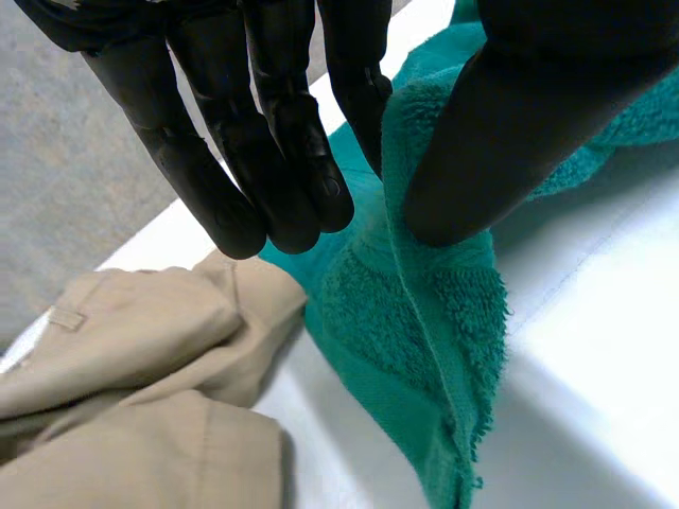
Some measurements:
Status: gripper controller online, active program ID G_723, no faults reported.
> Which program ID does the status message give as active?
G_723
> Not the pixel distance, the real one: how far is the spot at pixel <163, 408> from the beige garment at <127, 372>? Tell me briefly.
3.0 cm
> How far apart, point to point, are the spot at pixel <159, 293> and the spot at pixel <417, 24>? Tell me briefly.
It's about 52.7 cm.
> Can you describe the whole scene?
A black robotic hand reaches in from the top and pinches a fold of a teal terry towel. A beige piece of fabric lies bunched up at the lower left on the same white surface. Beyond the edge of that surface, a blurry grey floor is visible.
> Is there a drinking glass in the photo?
No, there is no drinking glass in view.
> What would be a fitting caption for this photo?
A black robotic hand grips a teal towel beside some beige fabric on a white surface.
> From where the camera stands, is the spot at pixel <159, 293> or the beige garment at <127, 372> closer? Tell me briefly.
The beige garment at <127, 372>.
